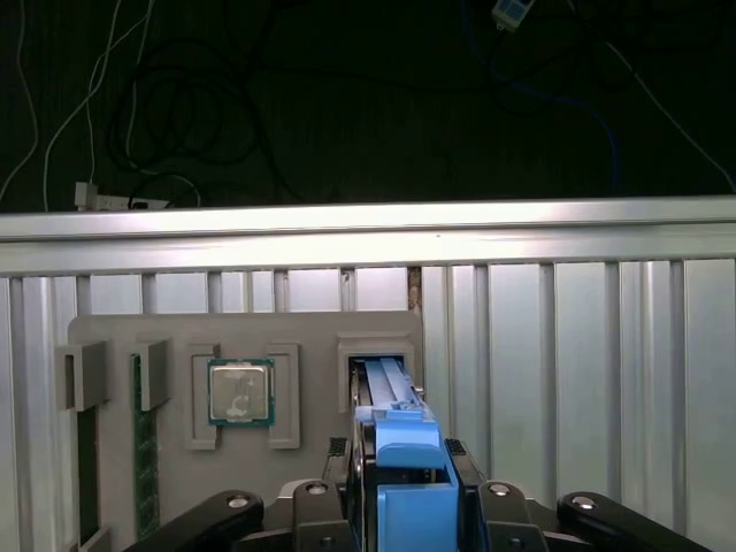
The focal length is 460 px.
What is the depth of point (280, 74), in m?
1.087
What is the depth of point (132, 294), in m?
0.270
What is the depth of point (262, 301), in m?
0.271
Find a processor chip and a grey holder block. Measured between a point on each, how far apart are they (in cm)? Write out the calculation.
Processor chip: pixel (242, 397), depth ≈ 25.2 cm
Grey holder block: pixel (284, 434), depth ≈ 25.5 cm
Offset across the image ≈ 3.2 cm
Depth offset = 25.5 − 25.2 = 0.3 cm
Total distance = √(offset across the image² + depth offset²) = √(3.2² + 0.3²) = 3.2 cm
